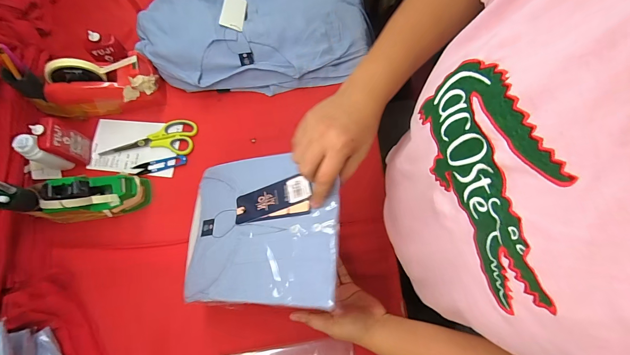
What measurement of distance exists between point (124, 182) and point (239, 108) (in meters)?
0.25

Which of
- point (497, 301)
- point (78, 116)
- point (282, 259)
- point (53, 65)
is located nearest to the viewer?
point (497, 301)

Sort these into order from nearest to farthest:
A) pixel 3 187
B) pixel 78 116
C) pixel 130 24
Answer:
pixel 3 187, pixel 78 116, pixel 130 24

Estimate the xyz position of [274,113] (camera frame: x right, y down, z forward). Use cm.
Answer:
(-8.3, -13.1, 63.8)

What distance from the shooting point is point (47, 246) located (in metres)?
0.55

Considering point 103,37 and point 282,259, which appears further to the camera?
point 103,37

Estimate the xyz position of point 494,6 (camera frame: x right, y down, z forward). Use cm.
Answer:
(14.5, -13.8, 25.0)

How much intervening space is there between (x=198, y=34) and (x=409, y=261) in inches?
22.28

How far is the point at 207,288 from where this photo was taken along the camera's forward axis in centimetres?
43.4

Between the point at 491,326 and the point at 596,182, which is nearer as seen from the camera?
the point at 596,182

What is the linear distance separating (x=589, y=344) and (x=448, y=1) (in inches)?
14.27

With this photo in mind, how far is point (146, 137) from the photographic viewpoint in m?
0.61

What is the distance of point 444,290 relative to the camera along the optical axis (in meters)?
0.33

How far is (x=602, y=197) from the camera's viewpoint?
0.18 m

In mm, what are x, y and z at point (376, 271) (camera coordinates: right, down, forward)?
(114, 174, 574)

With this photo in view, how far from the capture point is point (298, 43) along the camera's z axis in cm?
64.3

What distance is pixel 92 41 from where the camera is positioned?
54.2 cm

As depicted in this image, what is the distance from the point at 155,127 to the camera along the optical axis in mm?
627

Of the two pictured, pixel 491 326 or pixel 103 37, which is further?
pixel 103 37

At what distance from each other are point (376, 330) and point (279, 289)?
0.16m

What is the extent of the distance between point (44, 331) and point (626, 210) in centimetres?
72.5

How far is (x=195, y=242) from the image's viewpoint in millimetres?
483

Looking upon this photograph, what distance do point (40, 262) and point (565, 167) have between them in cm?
74.7
